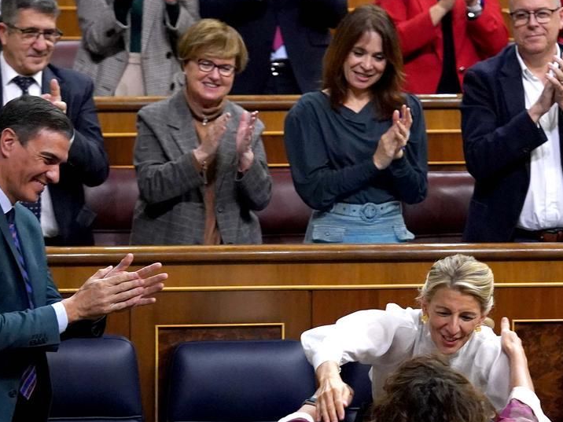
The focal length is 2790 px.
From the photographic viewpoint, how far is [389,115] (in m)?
6.59

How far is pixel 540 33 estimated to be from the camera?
6.56 m

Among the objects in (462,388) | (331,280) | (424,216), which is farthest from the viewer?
(424,216)

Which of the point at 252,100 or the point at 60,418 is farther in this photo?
the point at 252,100

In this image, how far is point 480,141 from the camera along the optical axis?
6.45 meters

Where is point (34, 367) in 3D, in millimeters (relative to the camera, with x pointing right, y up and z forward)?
(-428, -271, 4822)

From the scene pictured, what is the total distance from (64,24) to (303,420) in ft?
17.9

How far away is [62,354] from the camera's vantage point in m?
5.71

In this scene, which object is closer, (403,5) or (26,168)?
(26,168)

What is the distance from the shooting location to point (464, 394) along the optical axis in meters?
4.08

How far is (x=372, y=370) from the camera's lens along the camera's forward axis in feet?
17.4

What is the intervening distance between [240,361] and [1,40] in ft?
4.46

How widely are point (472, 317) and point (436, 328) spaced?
80 mm

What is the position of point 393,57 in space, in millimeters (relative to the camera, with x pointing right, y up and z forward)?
(263, 360, 6534)

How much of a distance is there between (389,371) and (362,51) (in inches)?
57.0

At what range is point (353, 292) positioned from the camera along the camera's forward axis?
6.21m

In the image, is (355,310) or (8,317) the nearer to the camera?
(8,317)

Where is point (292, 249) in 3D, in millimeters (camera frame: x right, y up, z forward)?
(25, -85, 6144)

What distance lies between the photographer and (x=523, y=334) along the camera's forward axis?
20.5 feet

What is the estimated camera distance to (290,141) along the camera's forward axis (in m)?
6.54

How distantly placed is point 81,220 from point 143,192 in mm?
373

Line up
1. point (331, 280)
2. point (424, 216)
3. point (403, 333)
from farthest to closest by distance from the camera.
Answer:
point (424, 216)
point (331, 280)
point (403, 333)

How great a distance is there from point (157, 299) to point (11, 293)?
1.45m
